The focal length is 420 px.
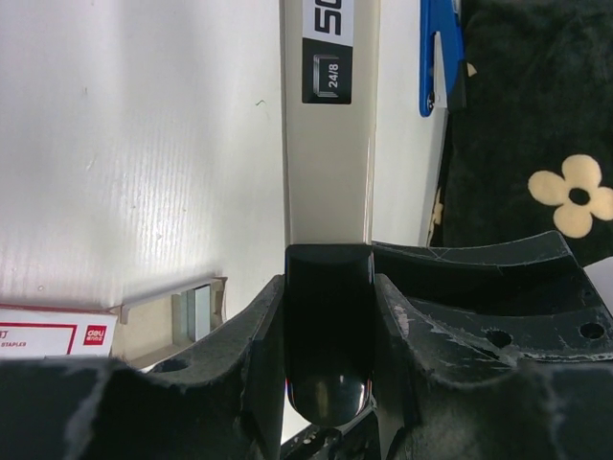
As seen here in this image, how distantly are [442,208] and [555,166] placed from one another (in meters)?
0.18

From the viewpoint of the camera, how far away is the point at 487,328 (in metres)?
0.15

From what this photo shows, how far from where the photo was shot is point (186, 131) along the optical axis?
0.832 feet

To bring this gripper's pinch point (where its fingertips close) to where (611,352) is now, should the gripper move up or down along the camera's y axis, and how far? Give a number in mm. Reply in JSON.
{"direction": "down", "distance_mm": 23}

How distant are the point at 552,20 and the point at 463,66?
0.14m

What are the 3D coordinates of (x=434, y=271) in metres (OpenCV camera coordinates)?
(0.058, 0.019, 0.184)

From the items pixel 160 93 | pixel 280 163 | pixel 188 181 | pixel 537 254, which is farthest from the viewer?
pixel 280 163

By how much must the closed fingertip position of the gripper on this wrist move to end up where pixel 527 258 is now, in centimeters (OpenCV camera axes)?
(9.1, -0.6, 3.1)

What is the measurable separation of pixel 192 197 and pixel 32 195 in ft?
0.29

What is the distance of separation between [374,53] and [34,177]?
164 mm

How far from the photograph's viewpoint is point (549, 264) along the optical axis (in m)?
0.18

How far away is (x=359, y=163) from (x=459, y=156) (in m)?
0.54

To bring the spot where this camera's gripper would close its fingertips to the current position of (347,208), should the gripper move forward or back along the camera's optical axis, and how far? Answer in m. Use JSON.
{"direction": "back", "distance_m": 0.029}

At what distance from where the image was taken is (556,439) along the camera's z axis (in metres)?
0.03

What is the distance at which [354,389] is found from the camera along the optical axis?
128mm

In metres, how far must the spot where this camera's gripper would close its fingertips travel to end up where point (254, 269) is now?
0.18

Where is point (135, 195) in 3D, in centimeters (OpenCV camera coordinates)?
(-9.4, -1.9, 23.5)

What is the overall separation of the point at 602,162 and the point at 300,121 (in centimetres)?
53.5

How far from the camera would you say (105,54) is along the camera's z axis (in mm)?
208

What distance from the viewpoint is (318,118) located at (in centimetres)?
11.4

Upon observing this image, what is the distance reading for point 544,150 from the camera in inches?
20.40

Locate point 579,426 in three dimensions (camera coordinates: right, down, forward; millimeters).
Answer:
(21, 15, 31)

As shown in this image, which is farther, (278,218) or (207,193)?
(278,218)

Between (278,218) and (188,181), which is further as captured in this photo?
(278,218)

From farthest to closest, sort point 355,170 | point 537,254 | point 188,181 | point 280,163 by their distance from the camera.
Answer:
1. point 280,163
2. point 188,181
3. point 537,254
4. point 355,170

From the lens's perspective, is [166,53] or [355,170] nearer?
[355,170]

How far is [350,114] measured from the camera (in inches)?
4.51
